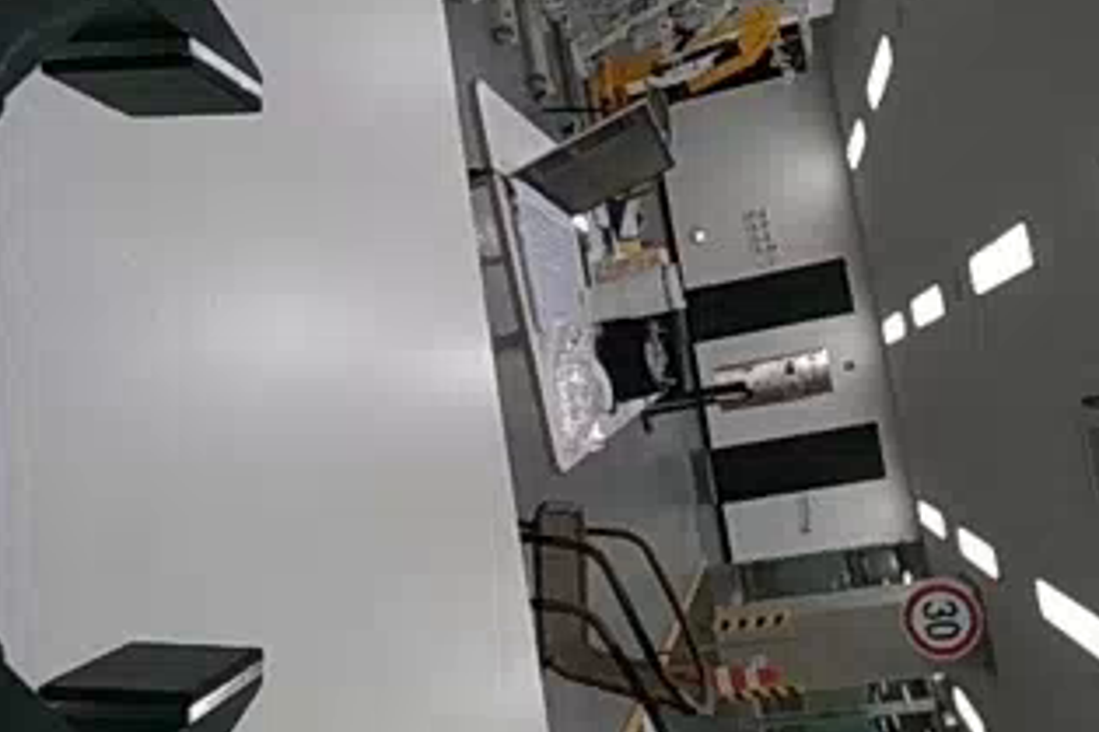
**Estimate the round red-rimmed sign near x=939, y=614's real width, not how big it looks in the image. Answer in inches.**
About 17.1 in

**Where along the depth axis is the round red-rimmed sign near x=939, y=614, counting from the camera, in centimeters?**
About 445.3 cm

